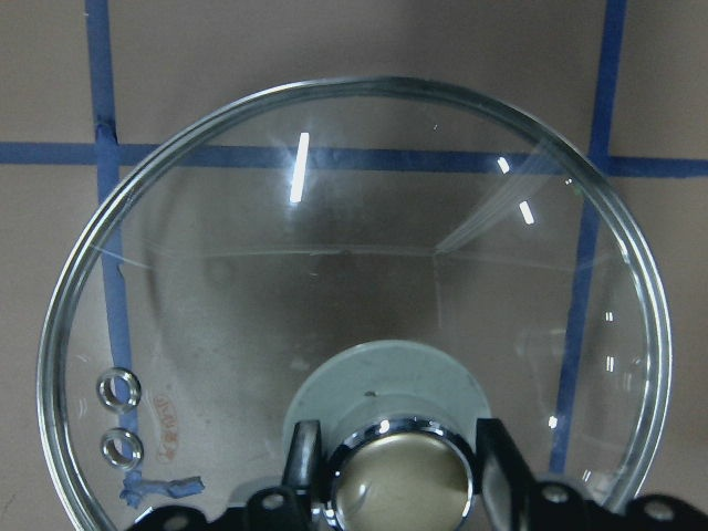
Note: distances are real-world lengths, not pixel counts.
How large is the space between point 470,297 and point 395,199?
6.5 centimetres

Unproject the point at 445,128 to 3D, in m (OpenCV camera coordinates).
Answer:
(0.041, -0.065, 0.245)

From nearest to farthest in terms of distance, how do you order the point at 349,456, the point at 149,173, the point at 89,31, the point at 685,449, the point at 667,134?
the point at 349,456
the point at 149,173
the point at 89,31
the point at 667,134
the point at 685,449

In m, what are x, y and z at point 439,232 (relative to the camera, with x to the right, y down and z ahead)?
(0.041, -0.016, 0.257)

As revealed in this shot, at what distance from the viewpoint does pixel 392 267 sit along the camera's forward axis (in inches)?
10.19

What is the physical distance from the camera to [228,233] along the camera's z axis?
0.814 ft

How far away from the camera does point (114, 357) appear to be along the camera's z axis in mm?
259

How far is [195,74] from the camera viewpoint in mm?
232

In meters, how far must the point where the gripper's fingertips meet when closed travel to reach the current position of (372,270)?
0.11

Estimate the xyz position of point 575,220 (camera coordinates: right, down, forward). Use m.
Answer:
(0.108, -0.022, 0.254)

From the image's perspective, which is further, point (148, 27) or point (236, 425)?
point (236, 425)

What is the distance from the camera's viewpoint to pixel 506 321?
27.1cm

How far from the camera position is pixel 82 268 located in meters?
0.18

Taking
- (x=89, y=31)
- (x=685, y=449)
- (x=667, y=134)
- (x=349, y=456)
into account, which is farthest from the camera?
(x=685, y=449)

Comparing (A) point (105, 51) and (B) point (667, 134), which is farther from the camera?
(B) point (667, 134)

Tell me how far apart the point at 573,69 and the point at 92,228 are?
0.22 m

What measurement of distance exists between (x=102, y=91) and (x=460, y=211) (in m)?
0.18

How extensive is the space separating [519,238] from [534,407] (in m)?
0.10

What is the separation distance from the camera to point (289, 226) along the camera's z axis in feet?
0.82

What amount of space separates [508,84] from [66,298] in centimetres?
20.8

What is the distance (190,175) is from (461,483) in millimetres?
176

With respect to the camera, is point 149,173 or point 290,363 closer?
point 149,173

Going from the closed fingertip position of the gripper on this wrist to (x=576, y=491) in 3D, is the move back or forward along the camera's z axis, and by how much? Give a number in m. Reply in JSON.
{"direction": "back", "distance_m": 0.049}

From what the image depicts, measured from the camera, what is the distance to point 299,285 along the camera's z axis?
25.7cm

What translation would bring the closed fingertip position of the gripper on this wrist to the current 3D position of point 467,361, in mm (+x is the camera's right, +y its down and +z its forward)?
(46, -7, 114)

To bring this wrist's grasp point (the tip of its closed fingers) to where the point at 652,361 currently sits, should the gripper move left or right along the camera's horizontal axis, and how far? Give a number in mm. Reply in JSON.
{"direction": "right", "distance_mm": 100}

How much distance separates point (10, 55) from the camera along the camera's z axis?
0.735ft
